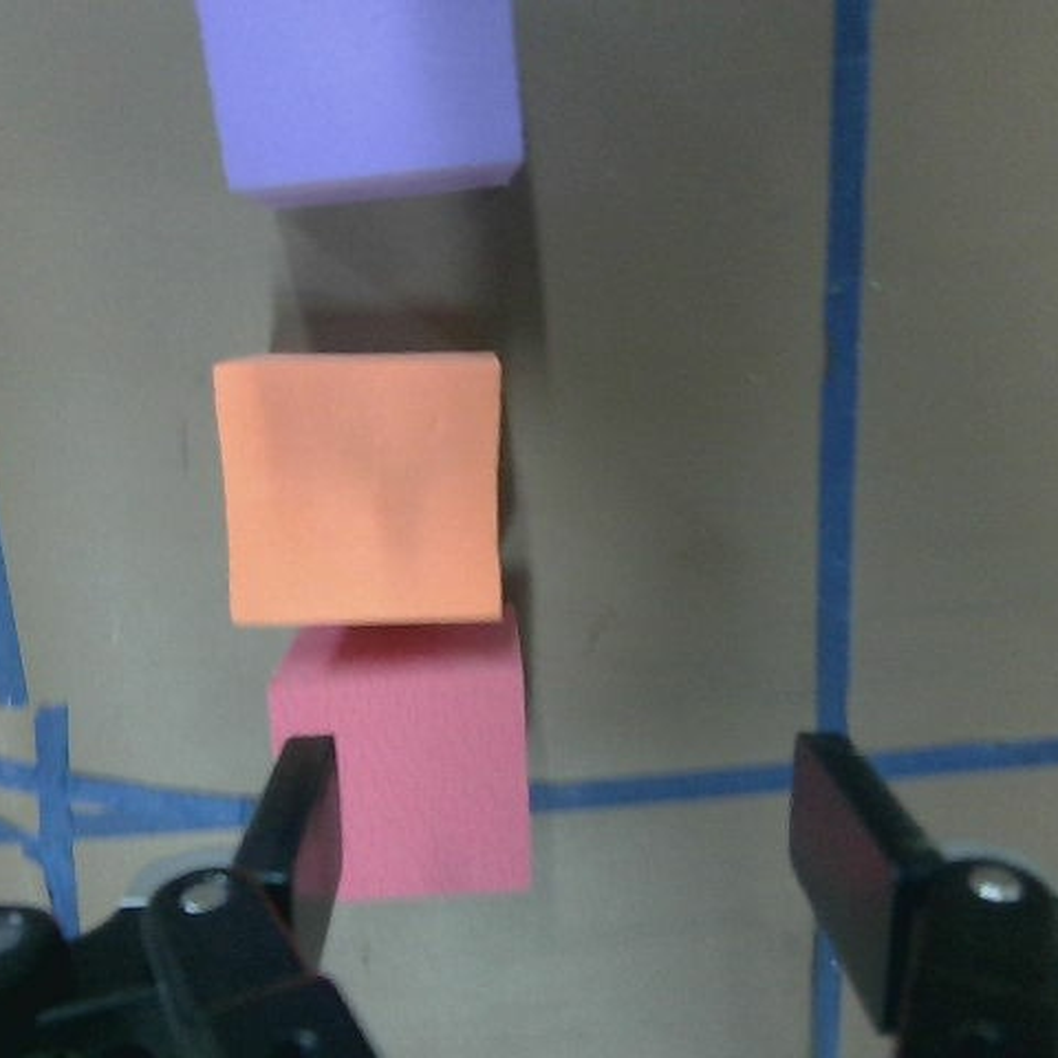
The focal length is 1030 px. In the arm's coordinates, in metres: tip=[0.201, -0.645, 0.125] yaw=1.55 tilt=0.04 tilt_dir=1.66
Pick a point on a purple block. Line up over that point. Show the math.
Purple block: pixel (347, 100)
Where the gripper would land: (528, 569)
Error right in the image ≈ -0.036 m
Error up in the image ≈ 0.110 m
Image right, in the arm's axes = (cos(yaw), sin(yaw)) = (cos(1.55), sin(1.55)) = (0.021, 1.000)
Image up, in the arm's axes = (-sin(yaw), cos(yaw)) = (-1.000, 0.021)
Move = error right × image right + error up × image up = -0.036 × (0.021, 1.000) + 0.110 × (-1.000, 0.021) = (-0.111, -0.034) m
Goal = tip + move = (0.201, -0.645) + (-0.111, -0.034) = (0.090, -0.679) m
Length of the move = √((-0.111)² + (-0.034)²) = 0.116 m
Lined up before the move (within 0.02 m)? 0.116 ≥ 0.02, so no
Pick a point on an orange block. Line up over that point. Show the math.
Orange block: pixel (355, 457)
Where the gripper would land: (528, 569)
Error right in the image ≈ -0.038 m
Error up in the image ≈ 0.041 m
Image right, in the arm's axes = (cos(yaw), sin(yaw)) = (cos(1.55), sin(1.55)) = (0.021, 1.000)
Image up, in the arm's axes = (-sin(yaw), cos(yaw)) = (-1.000, 0.021)
Move = error right × image right + error up × image up = -0.038 × (0.021, 1.000) + 0.041 × (-1.000, 0.021) = (-0.042, -0.037) m
Goal = tip + move = (0.201, -0.645) + (-0.042, -0.037) = (0.159, -0.682) m
Length of the move = √((-0.042)² + (-0.037)²) = 0.056 m
Lined up before the move (within 0.02 m)? 0.056 ≥ 0.02, so no
